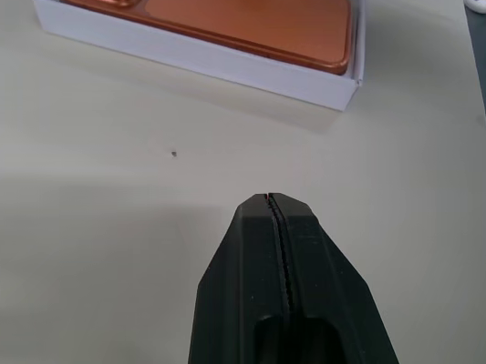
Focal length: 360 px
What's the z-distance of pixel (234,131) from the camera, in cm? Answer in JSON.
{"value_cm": 17.7}
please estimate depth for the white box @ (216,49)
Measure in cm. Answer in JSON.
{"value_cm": 18.0}
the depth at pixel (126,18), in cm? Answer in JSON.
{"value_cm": 18.1}
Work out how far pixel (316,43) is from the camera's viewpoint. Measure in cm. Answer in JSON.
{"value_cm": 19.0}
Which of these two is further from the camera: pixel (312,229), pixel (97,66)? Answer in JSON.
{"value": "pixel (97,66)"}
